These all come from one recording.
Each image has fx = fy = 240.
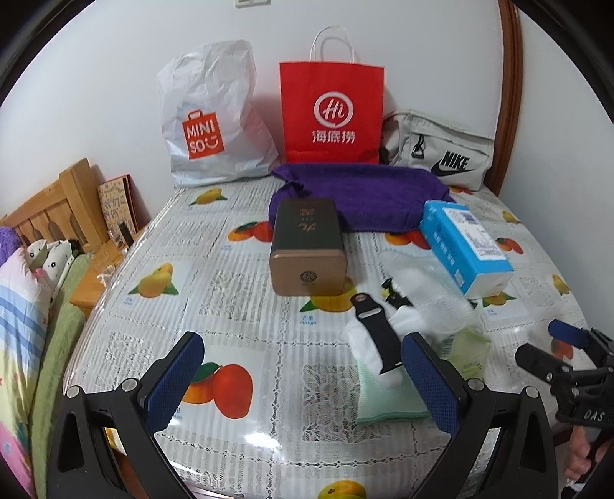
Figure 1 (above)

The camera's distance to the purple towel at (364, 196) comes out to 43.9 centimeters.
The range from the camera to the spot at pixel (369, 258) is 32.0 centimeters.
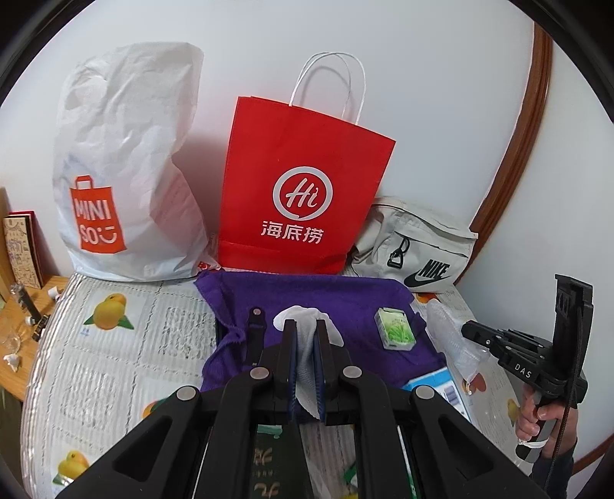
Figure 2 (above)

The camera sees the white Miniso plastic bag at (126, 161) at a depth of 17.4 centimeters.
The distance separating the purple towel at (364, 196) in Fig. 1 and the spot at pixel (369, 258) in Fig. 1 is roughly 17.6 centimeters.
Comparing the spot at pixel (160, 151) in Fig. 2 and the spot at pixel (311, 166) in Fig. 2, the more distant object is the spot at pixel (311, 166) in Fig. 2.
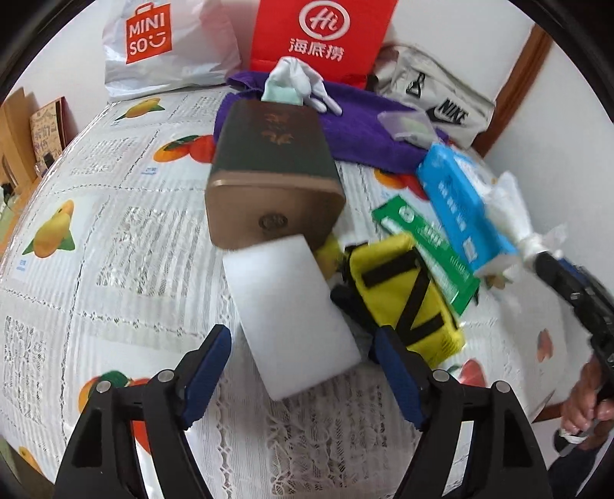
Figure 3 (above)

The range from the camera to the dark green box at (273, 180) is 11.7 centimeters.
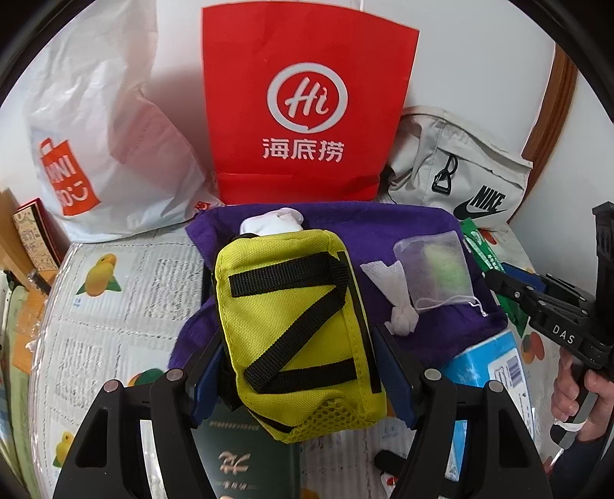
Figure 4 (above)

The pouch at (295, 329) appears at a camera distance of 10.0 centimeters.
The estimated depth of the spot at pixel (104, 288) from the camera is 21.3 centimeters.
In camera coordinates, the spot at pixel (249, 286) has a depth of 10.6 centimeters.
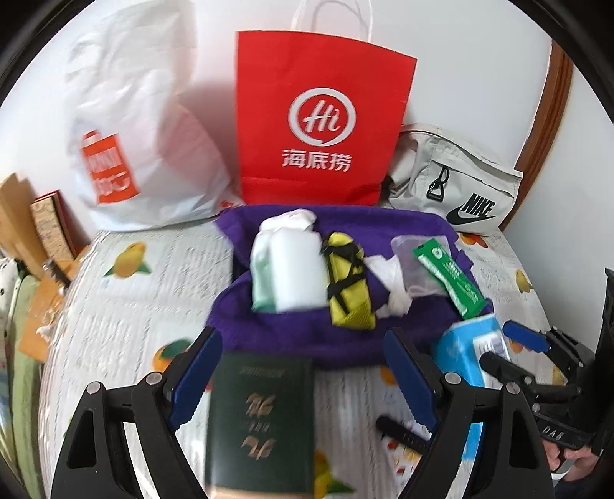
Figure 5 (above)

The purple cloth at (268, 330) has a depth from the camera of 23.3 centimeters.
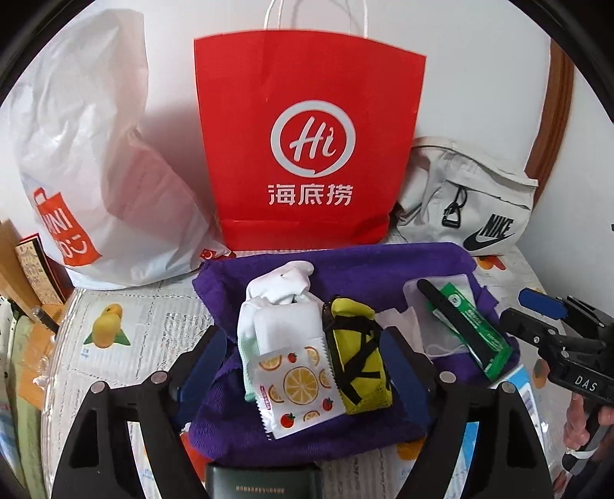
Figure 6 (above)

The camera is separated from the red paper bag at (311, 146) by 21.5 centimeters.
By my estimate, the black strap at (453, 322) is 21.7 centimeters from the camera.
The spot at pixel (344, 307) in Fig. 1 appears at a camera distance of 26.1 centimeters.
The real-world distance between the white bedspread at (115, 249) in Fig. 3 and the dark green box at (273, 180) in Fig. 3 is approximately 13.1 centimeters.
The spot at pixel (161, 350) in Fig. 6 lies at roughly 21.2 centimeters from the camera.
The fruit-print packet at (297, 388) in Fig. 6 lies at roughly 15.3 centimeters from the camera.
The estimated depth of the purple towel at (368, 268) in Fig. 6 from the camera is 29.4 centimeters.
